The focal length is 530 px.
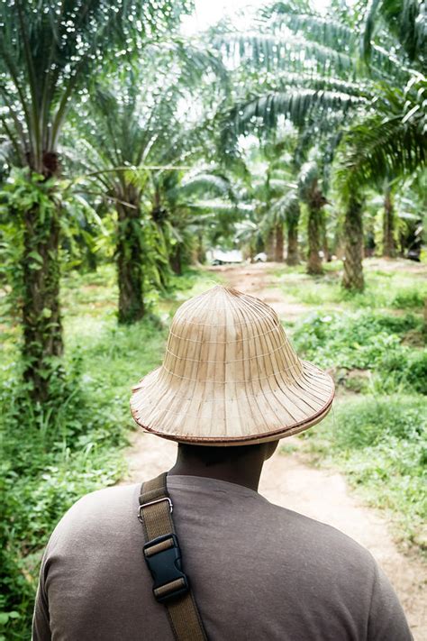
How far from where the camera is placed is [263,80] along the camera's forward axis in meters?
10.3

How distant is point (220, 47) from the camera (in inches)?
342

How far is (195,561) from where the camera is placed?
1064mm

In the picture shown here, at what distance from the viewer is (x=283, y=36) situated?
891cm

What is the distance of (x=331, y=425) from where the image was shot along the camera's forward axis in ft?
18.2

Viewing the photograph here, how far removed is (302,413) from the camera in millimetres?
1467

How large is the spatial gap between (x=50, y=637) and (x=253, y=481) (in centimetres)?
65

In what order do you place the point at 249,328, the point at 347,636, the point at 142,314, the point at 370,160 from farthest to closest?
the point at 142,314 > the point at 370,160 > the point at 249,328 > the point at 347,636

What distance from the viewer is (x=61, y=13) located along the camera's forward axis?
5188mm

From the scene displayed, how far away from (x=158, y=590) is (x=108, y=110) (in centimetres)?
829

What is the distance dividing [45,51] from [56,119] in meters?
0.64

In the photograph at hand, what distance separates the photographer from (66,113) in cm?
579

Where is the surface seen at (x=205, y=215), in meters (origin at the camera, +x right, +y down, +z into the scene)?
(-0.32, -4.35, 22.05)

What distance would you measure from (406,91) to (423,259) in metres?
9.51

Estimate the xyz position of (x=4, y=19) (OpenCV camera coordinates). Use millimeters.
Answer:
(-1933, -2777, 4887)

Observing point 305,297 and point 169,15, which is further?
point 305,297

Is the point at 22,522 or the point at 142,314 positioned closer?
the point at 22,522

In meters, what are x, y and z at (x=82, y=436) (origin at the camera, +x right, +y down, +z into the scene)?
(-1.31, 1.16, 5.29)

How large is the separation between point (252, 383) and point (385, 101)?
7364mm

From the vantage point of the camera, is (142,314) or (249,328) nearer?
(249,328)

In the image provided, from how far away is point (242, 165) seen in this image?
35.3 ft

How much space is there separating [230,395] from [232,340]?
153 mm

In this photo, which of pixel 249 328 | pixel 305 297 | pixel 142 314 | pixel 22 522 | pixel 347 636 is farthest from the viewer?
pixel 305 297
